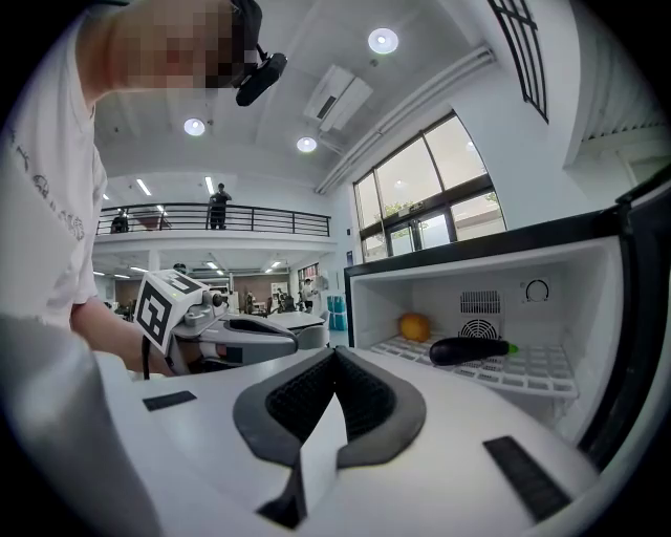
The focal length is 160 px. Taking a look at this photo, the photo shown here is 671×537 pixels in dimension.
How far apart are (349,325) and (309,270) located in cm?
553.4

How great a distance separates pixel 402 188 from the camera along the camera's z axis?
3.320 metres

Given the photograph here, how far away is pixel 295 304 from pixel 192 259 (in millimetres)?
3623

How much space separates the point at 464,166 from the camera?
6.984ft

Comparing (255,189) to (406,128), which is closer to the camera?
(406,128)

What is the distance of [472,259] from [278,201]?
4891 millimetres

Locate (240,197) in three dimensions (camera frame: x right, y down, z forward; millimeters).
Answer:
(-2596, -1942, 3719)

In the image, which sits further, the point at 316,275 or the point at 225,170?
the point at 316,275

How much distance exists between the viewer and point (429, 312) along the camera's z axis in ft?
1.199

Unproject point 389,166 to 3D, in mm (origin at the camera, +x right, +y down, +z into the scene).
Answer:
(1379, -2649, 3549)

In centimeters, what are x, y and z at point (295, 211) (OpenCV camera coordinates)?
(-121.5, -171.6, 447.5)

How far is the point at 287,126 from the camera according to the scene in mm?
3101

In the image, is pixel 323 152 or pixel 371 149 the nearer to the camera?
pixel 371 149

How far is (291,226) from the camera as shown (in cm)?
442.8

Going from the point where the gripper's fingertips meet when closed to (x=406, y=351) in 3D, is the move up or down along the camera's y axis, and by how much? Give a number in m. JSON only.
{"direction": "down", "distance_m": 0.113}

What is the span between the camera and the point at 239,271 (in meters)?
5.032

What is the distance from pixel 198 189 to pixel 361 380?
5.430 m

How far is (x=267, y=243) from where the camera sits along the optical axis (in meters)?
4.033

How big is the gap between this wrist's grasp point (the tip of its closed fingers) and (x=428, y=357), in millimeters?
244

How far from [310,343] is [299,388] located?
1.710 meters

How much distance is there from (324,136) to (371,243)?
315.7 centimetres

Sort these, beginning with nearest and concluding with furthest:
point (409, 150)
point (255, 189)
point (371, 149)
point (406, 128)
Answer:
point (406, 128)
point (409, 150)
point (371, 149)
point (255, 189)

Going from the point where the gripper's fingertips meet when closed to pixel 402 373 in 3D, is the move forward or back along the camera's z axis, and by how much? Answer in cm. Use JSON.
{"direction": "back", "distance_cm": 4.0}

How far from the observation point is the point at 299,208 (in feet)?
14.980

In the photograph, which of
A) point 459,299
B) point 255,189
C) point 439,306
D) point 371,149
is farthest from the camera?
point 255,189

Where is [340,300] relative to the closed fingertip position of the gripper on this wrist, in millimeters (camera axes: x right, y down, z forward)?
(105, 682, 3521)

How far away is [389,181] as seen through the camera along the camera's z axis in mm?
3590
